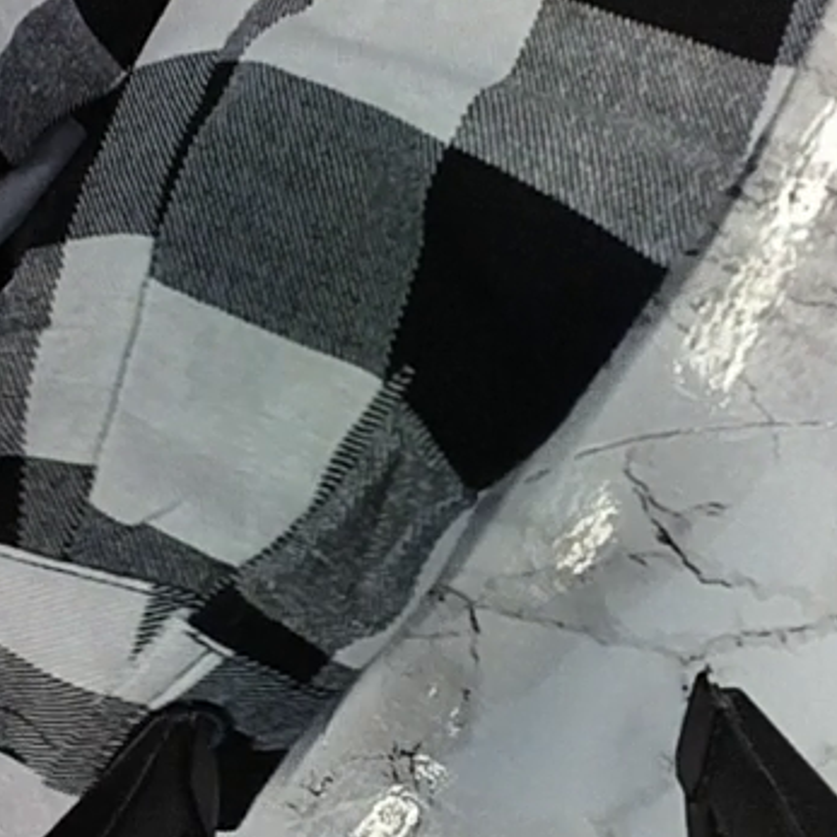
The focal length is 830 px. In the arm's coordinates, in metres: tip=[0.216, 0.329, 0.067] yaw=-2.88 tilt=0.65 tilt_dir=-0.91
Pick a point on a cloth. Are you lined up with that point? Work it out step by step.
Cloth: pixel (249, 133)
Going straight down, the gripper lands at: (510, 656)
Gap right in the image ≈ -0.031 m
Gap up in the image ≈ 0.088 m
Image right, in the arm's axes = (cos(yaw), sin(yaw)) = (cos(-2.88), sin(-2.88)) = (-0.966, -0.259)
Image up, in the arm's axes = (-sin(yaw), cos(yaw)) = (0.259, -0.966)
Move = gap right × image right + gap up × image up = -0.031 × (-0.966, -0.259) + 0.088 × (0.259, -0.966) = (0.053, -0.077) m
New position = tip + move = (0.216, 0.329) + (0.053, -0.077) = (0.269, 0.252) m
Distance to move = √(0.053² + (-0.077)²) = 0.093 m
Lined up (within 0.02 m)? 0.093 ≥ 0.02, so no
